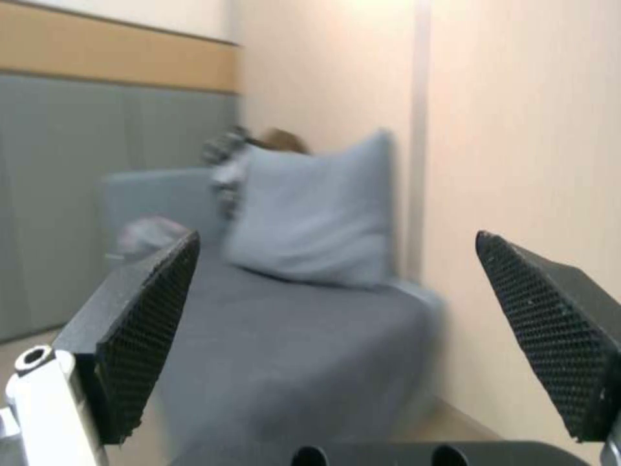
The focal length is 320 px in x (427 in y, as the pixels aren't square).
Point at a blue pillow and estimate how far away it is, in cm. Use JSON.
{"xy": [314, 222], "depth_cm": 108.2}
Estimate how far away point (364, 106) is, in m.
1.14
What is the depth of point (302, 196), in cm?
113.8
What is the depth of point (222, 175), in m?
1.69
